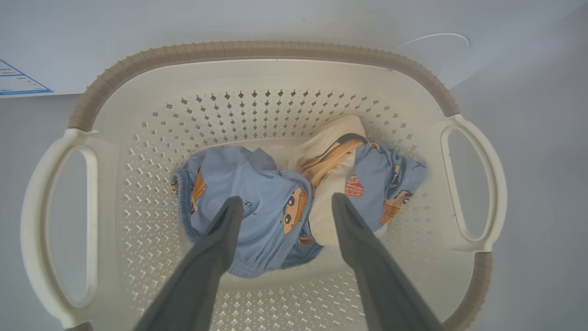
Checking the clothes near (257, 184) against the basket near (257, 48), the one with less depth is the basket.
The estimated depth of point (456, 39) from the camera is 0.220 meters.
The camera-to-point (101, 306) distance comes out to 0.142 meters.
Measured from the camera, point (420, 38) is 0.213 meters away.
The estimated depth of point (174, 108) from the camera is 0.196 meters.
